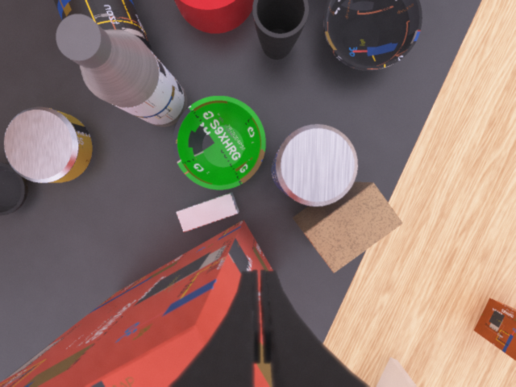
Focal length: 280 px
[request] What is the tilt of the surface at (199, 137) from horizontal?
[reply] About 40°.
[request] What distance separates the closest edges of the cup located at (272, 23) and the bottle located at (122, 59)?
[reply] About 0.097 meters.
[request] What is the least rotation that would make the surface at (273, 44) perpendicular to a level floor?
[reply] About 6°.
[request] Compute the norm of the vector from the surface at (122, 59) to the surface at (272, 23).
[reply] About 0.187 meters.
